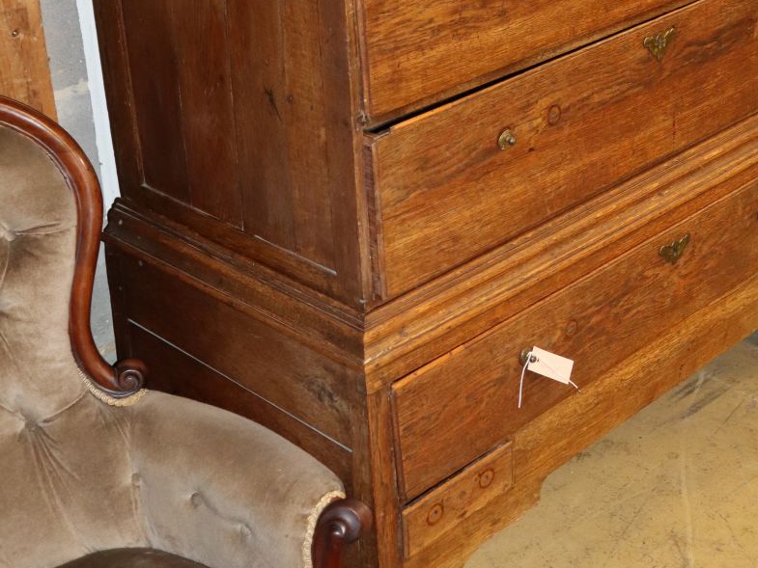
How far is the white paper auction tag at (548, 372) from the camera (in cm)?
209.8
